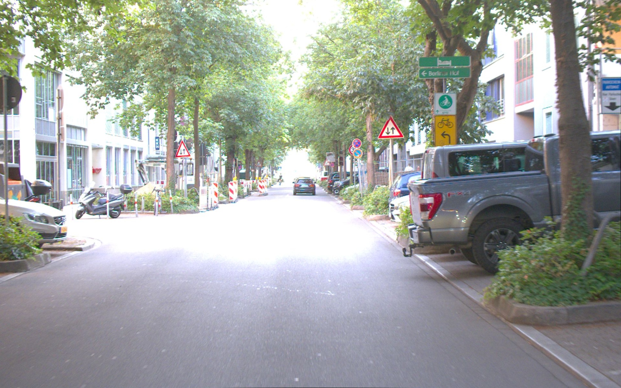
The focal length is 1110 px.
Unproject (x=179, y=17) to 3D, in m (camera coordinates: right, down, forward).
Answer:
(-4.86, -6.46, 41.84)

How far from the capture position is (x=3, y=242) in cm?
1827

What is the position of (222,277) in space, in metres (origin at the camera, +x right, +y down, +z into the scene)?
(-1.26, 1.28, 16.29)

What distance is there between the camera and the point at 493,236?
1599 cm

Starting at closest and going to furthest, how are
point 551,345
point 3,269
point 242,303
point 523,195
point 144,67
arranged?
point 551,345 → point 242,303 → point 523,195 → point 3,269 → point 144,67

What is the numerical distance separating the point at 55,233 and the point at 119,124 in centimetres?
4543

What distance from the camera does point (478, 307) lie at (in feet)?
42.6

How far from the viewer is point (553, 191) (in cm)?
1592

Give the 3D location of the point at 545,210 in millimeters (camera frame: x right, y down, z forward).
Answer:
(3408, 294, 15904)

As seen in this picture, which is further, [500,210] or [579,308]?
[500,210]

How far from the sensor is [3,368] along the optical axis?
8938mm

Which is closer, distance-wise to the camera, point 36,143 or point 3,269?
point 3,269

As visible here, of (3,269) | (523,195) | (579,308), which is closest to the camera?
(579,308)

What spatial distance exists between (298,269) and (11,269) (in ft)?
15.1

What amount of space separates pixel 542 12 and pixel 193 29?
24396mm

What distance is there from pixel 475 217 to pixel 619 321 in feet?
17.5

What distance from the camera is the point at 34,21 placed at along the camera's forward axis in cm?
2175

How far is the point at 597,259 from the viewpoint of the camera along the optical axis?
11588 millimetres

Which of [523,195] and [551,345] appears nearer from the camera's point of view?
[551,345]

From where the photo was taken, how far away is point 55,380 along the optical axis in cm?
837

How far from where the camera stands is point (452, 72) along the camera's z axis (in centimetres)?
2114

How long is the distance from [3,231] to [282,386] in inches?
452

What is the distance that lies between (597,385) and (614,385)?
0.12 m
